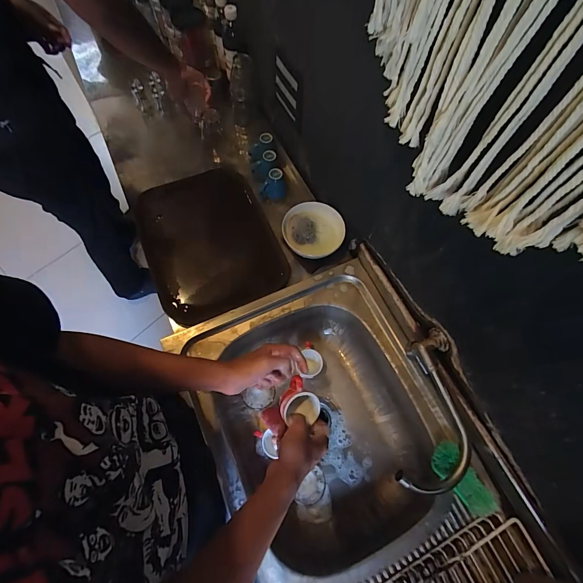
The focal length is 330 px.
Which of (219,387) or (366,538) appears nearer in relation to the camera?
(219,387)

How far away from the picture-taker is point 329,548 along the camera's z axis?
62.9 centimetres

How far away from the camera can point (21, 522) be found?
0.181 m

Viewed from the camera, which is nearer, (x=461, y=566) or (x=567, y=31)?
(x=567, y=31)

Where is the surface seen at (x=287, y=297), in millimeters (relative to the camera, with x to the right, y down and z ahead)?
(-9, 14, 754)

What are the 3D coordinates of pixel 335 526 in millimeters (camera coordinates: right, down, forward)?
(90, 477, 671)

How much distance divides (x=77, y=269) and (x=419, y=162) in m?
1.721

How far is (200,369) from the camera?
1.598 feet

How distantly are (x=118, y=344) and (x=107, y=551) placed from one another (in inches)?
10.17

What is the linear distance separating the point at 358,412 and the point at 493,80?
69.7 centimetres

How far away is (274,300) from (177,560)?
485 mm

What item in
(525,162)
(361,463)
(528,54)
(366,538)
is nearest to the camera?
(528,54)

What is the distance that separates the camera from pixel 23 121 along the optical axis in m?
0.646

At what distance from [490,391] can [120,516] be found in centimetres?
54.9

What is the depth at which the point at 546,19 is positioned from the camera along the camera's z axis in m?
0.238

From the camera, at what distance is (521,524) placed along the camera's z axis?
22.70 inches

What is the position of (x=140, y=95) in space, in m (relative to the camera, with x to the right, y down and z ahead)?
(-0.447, -0.579, 0.979)

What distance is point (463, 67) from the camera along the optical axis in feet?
0.950

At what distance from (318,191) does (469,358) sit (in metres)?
0.554

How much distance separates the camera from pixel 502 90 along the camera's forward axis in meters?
0.285

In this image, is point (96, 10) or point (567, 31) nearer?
point (567, 31)

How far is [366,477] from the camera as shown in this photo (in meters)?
0.724

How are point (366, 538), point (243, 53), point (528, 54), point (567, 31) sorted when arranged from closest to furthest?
1. point (567, 31)
2. point (528, 54)
3. point (366, 538)
4. point (243, 53)
